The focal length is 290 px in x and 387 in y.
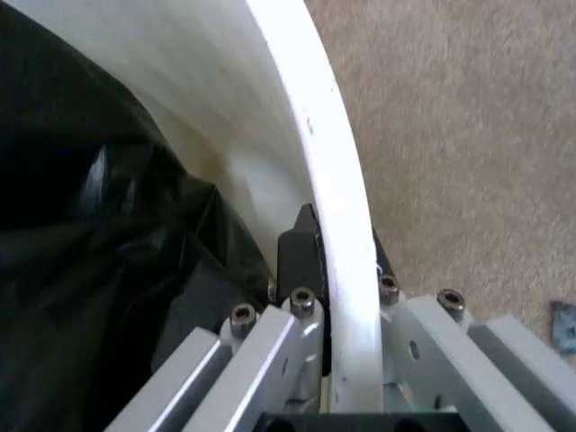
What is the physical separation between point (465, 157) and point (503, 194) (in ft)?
0.172

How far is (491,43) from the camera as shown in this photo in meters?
0.362

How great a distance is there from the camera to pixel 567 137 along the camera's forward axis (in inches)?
13.14

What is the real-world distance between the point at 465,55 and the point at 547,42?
8.9cm

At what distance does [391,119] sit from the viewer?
0.379 m

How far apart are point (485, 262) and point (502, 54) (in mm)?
195

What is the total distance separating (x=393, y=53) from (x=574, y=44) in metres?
0.202

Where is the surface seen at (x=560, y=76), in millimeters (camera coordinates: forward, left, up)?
(342, -327, 124)

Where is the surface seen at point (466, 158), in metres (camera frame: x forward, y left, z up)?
(0.354, -0.224, 0.053)

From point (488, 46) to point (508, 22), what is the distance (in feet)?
0.107

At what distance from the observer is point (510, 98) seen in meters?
0.351

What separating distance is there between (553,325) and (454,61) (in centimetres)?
25.5

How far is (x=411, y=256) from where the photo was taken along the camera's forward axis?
0.356 meters

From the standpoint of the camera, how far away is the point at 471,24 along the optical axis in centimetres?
37.0

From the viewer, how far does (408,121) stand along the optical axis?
14.72 inches

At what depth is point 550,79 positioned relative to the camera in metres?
0.344

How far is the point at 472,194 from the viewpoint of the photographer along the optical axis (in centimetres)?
34.8

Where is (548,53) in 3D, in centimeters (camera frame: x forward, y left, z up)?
(34.7, -31.8, 14.6)
